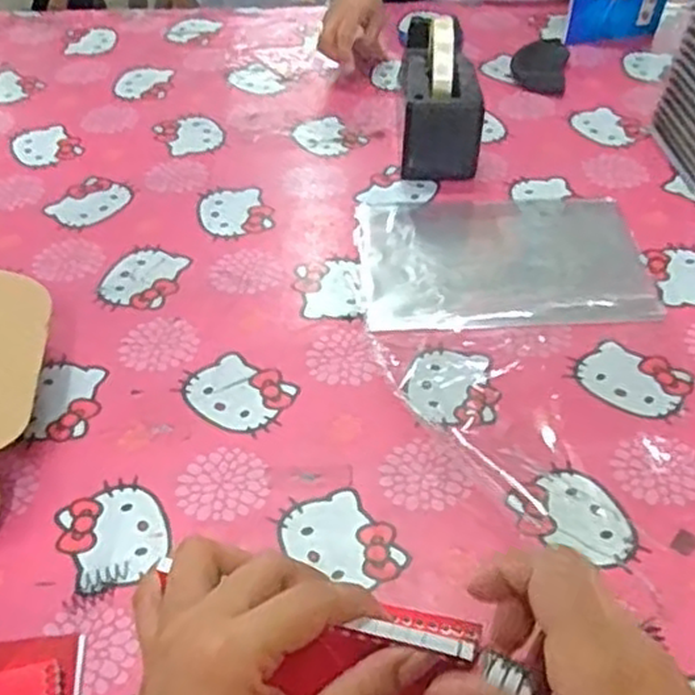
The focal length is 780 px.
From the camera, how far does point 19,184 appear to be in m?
0.83

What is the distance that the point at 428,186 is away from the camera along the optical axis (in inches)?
32.51

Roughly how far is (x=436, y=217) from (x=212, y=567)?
0.55m

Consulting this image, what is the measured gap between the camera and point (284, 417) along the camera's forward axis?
61.7 cm

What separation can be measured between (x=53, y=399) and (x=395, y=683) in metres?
0.43

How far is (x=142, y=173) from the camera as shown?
0.84 meters

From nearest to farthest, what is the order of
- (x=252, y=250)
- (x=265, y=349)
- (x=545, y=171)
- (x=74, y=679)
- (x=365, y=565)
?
(x=74, y=679) → (x=365, y=565) → (x=265, y=349) → (x=252, y=250) → (x=545, y=171)

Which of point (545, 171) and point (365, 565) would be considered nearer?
point (365, 565)

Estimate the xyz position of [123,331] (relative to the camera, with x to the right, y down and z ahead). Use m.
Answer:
(-0.197, -0.014, 0.683)

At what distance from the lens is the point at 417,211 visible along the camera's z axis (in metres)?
0.80

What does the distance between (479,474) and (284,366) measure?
0.18 meters

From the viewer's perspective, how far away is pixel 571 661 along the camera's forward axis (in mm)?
255

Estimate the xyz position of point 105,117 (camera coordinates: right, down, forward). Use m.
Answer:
(-0.289, -0.275, 0.930)

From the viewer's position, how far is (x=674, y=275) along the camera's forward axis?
72.2cm

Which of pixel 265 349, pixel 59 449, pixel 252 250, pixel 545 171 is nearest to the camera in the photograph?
pixel 59 449

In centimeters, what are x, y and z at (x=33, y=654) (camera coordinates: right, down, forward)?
(-19.4, 19.0, 47.9)

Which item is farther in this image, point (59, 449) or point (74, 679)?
point (59, 449)

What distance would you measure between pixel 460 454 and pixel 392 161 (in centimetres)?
39.5

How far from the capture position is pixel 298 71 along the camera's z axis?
39.67 inches

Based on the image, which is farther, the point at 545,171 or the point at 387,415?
the point at 545,171

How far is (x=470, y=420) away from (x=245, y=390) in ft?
0.60

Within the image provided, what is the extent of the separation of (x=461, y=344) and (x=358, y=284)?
11.7 centimetres

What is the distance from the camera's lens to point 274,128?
2.968ft
